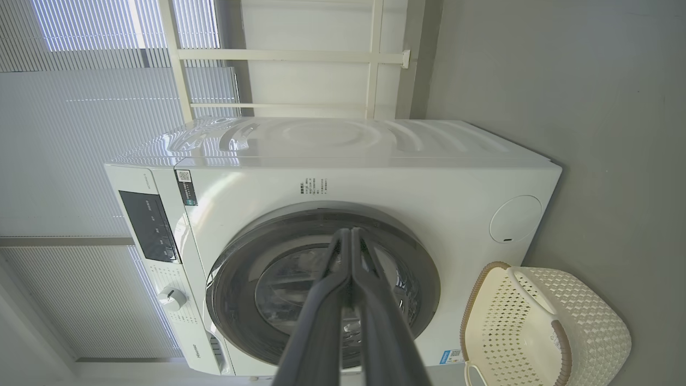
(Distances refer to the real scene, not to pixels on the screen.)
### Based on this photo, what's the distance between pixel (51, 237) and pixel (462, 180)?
Around 210.5 centimeters.

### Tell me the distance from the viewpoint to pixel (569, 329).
Maybe 32.5 centimeters.

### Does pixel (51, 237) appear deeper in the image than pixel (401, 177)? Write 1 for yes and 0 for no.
1

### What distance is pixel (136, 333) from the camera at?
181.4 centimeters.

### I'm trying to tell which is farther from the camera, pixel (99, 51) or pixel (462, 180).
Pixel (99, 51) is more distant.

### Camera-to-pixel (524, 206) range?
Estimated at 50.3 centimeters.

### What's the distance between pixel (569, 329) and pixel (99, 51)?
Best guess: 169.0 centimeters.

